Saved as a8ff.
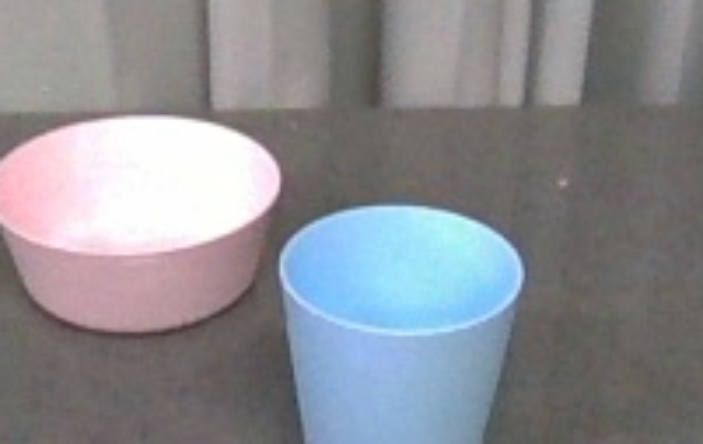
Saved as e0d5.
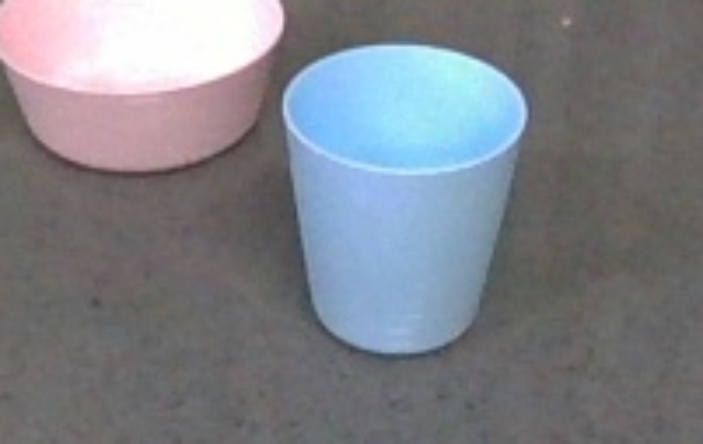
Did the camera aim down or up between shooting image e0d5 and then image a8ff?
up

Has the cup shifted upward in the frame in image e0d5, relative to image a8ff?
yes

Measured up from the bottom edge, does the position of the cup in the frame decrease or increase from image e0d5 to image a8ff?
decrease

